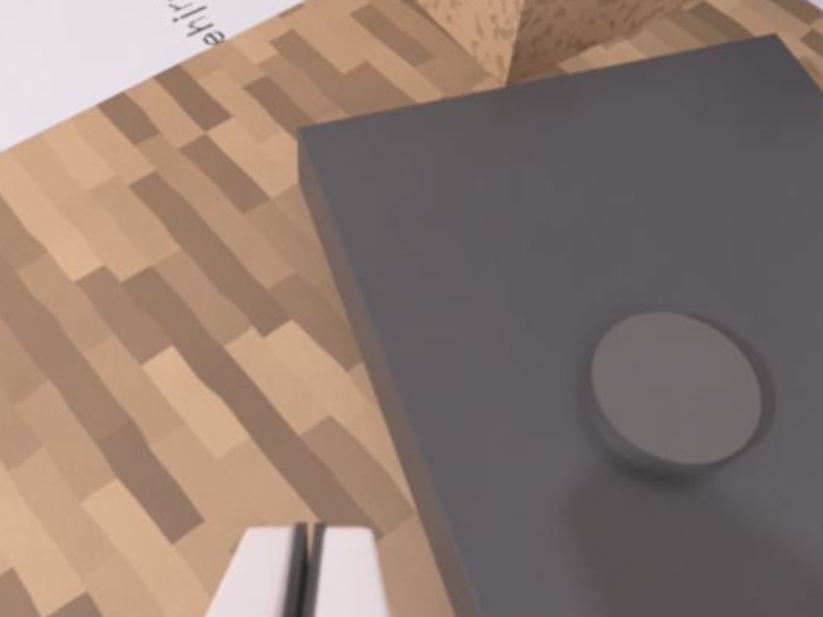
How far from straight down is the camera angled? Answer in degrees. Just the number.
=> 33
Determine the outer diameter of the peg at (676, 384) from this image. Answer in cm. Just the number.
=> 3.2
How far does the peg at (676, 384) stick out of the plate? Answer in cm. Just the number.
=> 0.6
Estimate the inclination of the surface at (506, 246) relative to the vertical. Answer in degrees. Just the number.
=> 90
